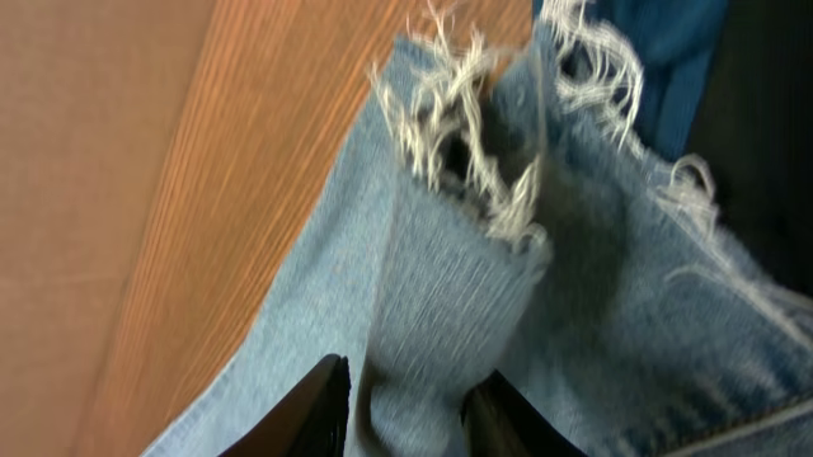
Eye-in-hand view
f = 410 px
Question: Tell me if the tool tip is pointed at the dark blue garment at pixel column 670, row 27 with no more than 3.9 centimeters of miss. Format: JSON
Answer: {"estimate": false}

